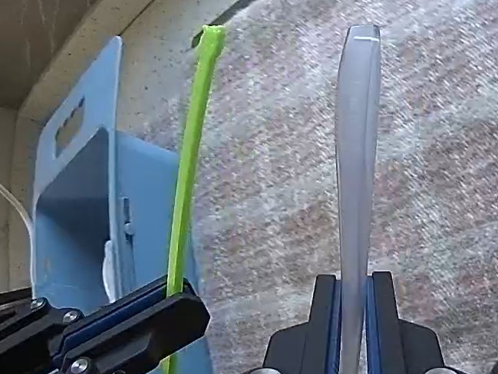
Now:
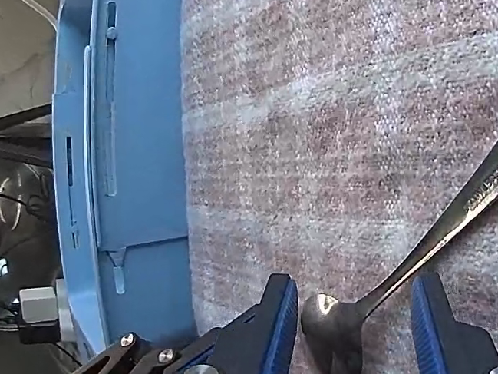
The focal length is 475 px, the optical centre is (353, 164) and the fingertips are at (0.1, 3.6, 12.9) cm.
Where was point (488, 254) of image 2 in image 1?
out of view
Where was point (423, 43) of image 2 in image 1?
[467, 226]
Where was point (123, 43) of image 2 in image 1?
[139, 240]
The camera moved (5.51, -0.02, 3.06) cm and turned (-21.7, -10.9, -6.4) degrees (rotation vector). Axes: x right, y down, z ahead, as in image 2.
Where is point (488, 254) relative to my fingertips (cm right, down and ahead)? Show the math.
Match in image 1: out of view, so can't triangulate
Estimated depth ≈ 11.5 cm
Right of the camera ≈ 3.4 cm
Down from the camera ≈ 2.3 cm
From the fingertips = (right, down, depth) − fingertips = (3.4, 2.3, 11.5) − (0.1, 3.6, 12.9) = (3.3, -1.3, -1.4) cm
Would closing now pinch that exact spot? maybe
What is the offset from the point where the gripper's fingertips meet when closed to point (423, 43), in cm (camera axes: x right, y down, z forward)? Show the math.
Match in image 1: (467, 226)
Lens distortion: small
With the camera's turn undone = (467, 226) rotated by (21.7, 10.9, 6.4) degrees = (575, 60)
Disparity in x = 575 − 423 = 152 px
Pixels from centre = 575 − 353 = 222 px
Depth = (focal length × move right − pixels from centre × move ahead) ÷ disparity = (475 × 5.51 − 222 × 3.06) ÷ 152 = (2617.25 − 679.32) ÷ 152 = 1937.93 ÷ 152 = 12.7 cm
Right of the camera = (x − centre x) × depth ÷ focal length = (423 − 353) × 12.7 ÷ 475 = 1.9 cm
Down from the camera = (y − centre y) × depth ÷ focal length = (43 − 164) × 12.7 ÷ 475 = -3.2 cm
From the fingertips = (right, down, depth) − fingertips = (1.9, -3.2, 12.7) − (0.1, 3.6, 12.9) = (1.8, -6.8, -0.2) cm
Would closing now pinch that exact spot? no
